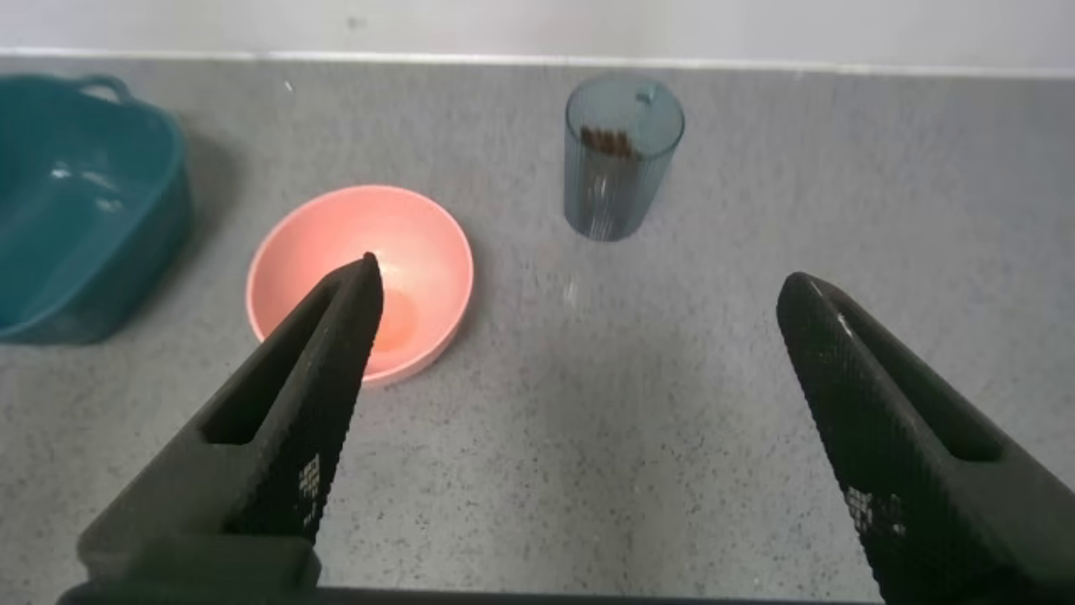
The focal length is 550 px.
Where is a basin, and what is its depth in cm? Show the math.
Location: (76, 200)
Edge pixels: (96, 76), (96, 341)
Span in the image = 341 - 76 = 265 px
Actual span ≈ 21.0 cm
Depth = focal length · actual span / span in the image = 550 · 21.0 / 265 = 43.6 cm
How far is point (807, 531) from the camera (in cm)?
35.9
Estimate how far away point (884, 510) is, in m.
0.085
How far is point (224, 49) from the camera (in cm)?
54.9
